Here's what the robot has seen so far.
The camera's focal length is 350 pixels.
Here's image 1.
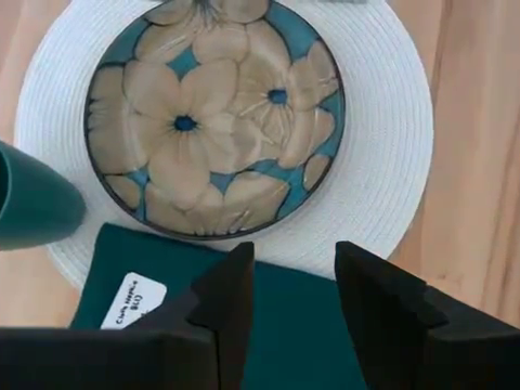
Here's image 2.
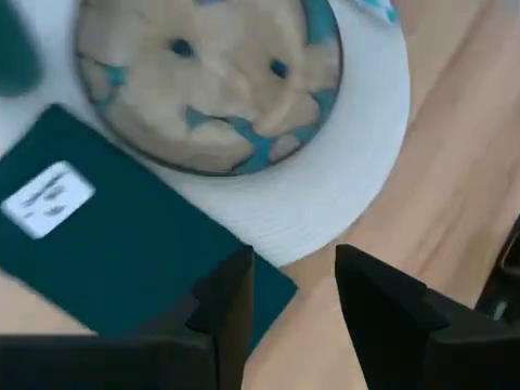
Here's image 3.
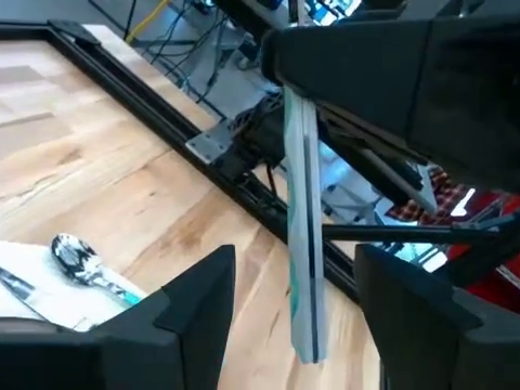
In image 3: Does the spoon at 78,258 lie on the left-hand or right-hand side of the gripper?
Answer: Confirmed: left.
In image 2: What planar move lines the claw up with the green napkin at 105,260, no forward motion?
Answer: The move is 12.9 centimeters left and 7.8 centimeters down.
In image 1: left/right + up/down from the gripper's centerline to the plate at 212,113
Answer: Slide 5.5 centimeters left and 2.1 centimeters up.
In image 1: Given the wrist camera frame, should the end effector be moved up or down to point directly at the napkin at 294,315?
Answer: That's a move down.
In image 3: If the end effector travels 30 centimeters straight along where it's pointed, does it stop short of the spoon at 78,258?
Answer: no
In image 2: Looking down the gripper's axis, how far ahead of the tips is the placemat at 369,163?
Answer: Approximately 21.5 centimeters.
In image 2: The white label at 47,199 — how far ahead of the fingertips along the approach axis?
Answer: The white label at 47,199: 14.6 centimeters.
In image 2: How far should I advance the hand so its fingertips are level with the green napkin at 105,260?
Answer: 13.3 centimeters in the pointing direction.
